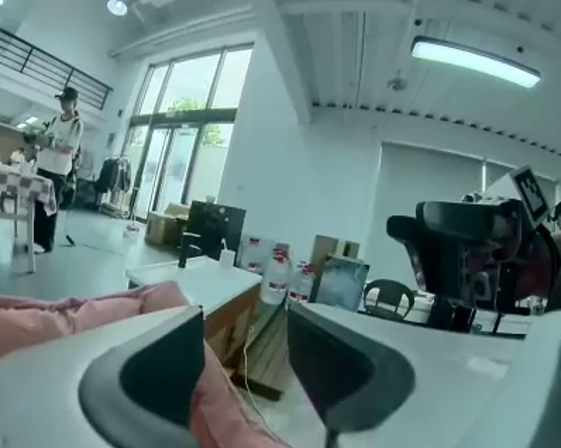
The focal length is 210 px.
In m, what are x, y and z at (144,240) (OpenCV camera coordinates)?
(-2.216, 0.310, 3.032)

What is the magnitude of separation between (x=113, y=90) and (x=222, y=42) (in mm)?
3644

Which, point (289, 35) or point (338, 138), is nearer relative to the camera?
point (289, 35)

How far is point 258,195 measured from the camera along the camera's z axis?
10.831 ft

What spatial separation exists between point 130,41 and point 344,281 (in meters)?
7.521

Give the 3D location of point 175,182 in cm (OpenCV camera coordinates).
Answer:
(-218.0, -85.5, 398.5)

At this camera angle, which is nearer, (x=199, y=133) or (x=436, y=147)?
(x=436, y=147)

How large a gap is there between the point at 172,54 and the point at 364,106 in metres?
4.771

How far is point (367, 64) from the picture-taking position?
186.6 cm

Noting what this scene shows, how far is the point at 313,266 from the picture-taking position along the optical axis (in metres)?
2.650

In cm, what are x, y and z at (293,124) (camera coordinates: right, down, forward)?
(24.9, -157.8, 317.4)

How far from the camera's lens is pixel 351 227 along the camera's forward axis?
9.797 ft

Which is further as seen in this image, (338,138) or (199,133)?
(199,133)

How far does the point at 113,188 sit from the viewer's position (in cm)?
375.4

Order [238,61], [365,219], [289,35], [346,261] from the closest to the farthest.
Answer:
[289,35] → [346,261] → [365,219] → [238,61]

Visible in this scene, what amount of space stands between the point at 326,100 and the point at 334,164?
935mm

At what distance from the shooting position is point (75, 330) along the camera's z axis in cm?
29.7

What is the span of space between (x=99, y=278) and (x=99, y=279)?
3.0 cm

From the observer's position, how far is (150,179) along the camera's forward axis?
4.091m

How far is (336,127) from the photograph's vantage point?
3.021 m

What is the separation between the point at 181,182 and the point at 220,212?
211.2cm

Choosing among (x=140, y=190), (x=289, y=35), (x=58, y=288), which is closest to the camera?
(x=58, y=288)

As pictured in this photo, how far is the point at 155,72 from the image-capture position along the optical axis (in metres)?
4.240
